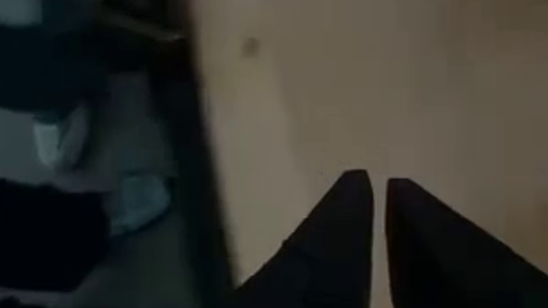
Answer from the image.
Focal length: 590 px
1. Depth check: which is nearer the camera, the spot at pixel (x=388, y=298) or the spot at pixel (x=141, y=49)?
the spot at pixel (x=388, y=298)
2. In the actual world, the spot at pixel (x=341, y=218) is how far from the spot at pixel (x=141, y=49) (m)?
0.151 m
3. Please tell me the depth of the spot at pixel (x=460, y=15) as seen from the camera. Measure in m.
0.178 m
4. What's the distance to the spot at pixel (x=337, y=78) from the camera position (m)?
0.198 m
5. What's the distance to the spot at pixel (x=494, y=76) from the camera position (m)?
0.171 m
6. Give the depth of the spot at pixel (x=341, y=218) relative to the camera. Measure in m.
0.085 m
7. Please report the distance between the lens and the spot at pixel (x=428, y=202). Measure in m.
0.091 m
